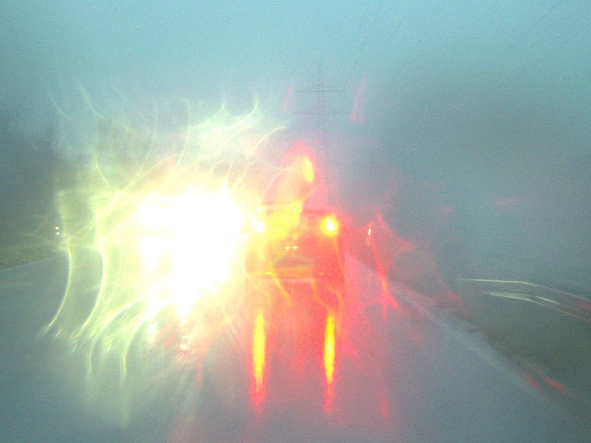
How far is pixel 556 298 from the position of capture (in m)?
14.5

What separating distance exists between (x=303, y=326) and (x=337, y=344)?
0.60m

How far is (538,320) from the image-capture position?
14532 millimetres

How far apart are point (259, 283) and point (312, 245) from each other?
102cm

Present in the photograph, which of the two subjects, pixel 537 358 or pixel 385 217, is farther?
pixel 385 217

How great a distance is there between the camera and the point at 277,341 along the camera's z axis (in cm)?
2001

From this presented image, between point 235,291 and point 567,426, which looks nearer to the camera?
point 567,426

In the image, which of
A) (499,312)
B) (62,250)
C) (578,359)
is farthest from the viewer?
(62,250)

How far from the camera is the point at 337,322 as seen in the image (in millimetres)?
20109

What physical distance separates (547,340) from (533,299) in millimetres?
1702

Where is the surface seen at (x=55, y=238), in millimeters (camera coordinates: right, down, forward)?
(-7231, 517, 38217)

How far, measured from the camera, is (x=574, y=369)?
11.1 m

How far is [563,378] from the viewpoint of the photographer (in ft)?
36.2

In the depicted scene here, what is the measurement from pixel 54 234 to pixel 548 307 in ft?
85.4

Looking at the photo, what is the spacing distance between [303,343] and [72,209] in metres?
19.7

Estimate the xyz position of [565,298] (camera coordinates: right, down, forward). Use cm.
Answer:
(306, 87, 1434)

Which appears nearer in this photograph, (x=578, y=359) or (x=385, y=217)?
(x=578, y=359)

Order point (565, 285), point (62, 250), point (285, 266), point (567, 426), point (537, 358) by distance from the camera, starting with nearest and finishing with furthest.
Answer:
1. point (567, 426)
2. point (537, 358)
3. point (565, 285)
4. point (285, 266)
5. point (62, 250)

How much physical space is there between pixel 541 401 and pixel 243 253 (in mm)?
10617

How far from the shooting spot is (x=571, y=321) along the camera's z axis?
12.8 metres

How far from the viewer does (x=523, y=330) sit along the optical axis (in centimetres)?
1468

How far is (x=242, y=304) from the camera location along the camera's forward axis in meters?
20.0

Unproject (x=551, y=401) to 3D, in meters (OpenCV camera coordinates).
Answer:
(1.95, 1.36, 9.66)
